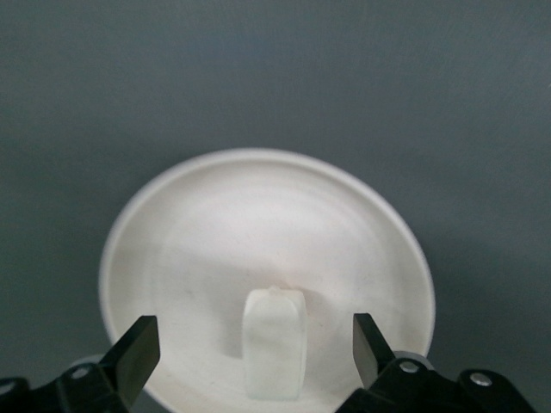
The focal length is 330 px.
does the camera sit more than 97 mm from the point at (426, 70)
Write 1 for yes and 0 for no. 1
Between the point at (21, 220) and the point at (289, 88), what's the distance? roughly 20.8 cm
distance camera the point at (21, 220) roughly 23.4 cm
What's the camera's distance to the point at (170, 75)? roughly 19.5 cm
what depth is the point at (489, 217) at roughly 19.8 cm
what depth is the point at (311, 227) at roughly 20.9 cm
